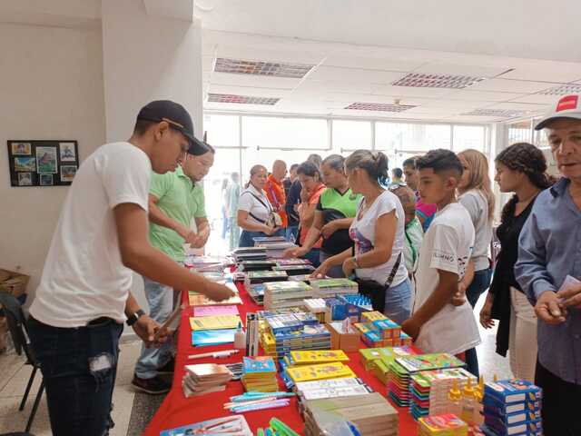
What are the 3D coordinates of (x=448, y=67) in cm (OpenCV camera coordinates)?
(201, -192, 498)

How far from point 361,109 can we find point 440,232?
665cm

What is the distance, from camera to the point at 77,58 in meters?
3.58

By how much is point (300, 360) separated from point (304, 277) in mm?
1029

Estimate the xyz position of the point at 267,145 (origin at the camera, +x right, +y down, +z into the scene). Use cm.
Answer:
(-50, -156, 845)

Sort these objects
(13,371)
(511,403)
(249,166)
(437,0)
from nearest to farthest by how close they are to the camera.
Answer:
1. (511,403)
2. (13,371)
3. (437,0)
4. (249,166)

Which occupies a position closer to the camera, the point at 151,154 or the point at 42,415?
the point at 151,154

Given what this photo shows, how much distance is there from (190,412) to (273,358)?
0.35 m

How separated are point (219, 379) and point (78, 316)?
459 millimetres

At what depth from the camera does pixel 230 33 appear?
3.88 m

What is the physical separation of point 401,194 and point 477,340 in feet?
4.46

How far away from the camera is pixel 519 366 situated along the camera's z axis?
1.93 metres

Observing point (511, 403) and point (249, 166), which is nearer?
point (511, 403)

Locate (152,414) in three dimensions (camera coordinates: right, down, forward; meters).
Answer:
(-0.85, 1.21, 2.40)

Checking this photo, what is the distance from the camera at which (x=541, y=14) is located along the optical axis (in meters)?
3.90

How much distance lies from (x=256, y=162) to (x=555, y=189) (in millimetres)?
7374

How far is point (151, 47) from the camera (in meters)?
3.38

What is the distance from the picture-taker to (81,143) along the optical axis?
3.67 m

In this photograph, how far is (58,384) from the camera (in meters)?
1.18

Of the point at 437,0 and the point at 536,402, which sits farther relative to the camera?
the point at 437,0

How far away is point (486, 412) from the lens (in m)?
0.99

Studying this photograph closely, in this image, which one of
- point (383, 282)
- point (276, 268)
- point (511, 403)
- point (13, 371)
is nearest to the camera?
point (511, 403)

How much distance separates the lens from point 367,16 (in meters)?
3.78
